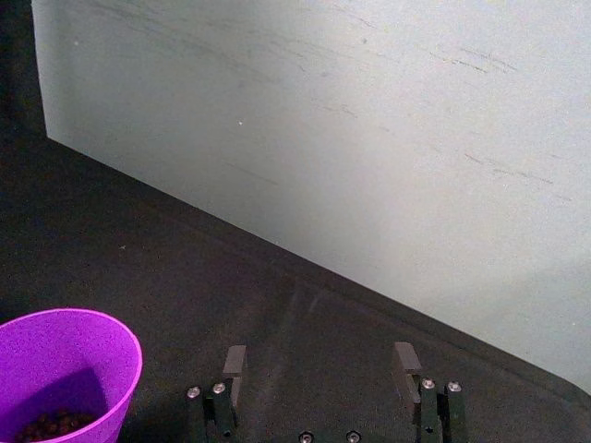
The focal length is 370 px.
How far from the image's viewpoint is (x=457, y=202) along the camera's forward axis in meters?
0.631

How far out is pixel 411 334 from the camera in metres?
0.368

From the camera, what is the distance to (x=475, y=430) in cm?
30.2

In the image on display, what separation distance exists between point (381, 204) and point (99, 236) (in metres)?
0.480

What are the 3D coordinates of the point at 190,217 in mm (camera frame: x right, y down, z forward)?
(-121, -5, 424)

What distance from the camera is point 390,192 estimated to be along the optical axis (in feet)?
2.172

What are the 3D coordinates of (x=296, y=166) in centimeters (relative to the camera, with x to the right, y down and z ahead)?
(0.4, -10.7, 70.2)

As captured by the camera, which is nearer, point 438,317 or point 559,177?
point 559,177

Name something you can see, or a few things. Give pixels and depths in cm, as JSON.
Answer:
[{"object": "mung beans", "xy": [54, 425], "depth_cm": 18.4}]

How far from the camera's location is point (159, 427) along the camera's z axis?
22.6 centimetres

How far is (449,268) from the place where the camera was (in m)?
0.678

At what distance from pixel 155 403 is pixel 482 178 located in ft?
1.903

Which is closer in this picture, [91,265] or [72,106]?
[91,265]

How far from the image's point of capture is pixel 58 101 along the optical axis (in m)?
0.833

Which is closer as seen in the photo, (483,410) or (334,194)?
(483,410)

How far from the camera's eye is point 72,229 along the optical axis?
347mm

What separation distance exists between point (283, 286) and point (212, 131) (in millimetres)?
462

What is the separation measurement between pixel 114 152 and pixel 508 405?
2.802 feet
